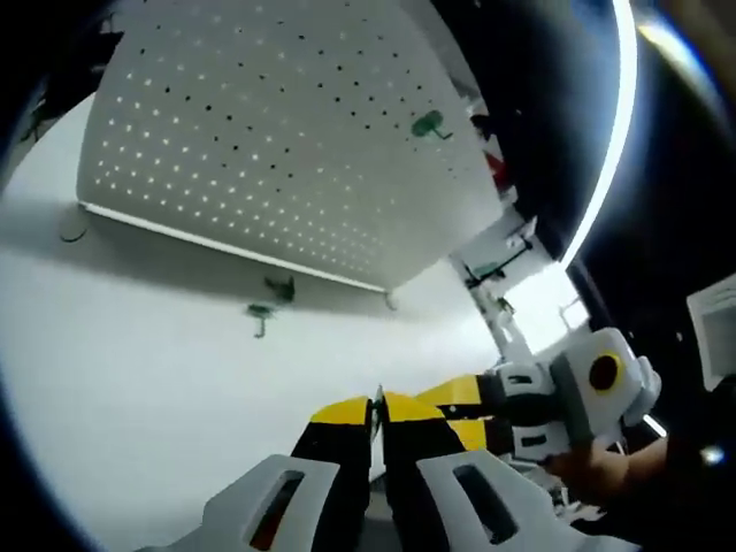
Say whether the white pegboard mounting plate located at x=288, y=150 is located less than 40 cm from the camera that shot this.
Yes
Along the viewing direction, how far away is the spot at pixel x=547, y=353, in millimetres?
3932 mm
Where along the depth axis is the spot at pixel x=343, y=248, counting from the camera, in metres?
0.427 m
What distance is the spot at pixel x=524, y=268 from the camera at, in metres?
4.472 m
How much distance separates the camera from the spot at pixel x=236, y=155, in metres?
0.205 m
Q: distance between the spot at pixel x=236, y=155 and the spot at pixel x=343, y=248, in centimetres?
25.2 cm
